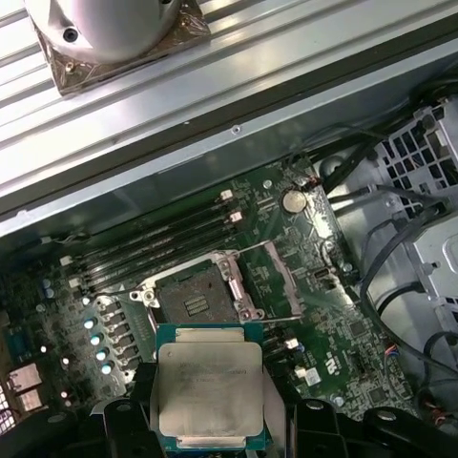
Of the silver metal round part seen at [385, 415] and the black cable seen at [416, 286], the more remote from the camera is the black cable.
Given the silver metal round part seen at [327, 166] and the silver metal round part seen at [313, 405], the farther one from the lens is the silver metal round part seen at [327, 166].
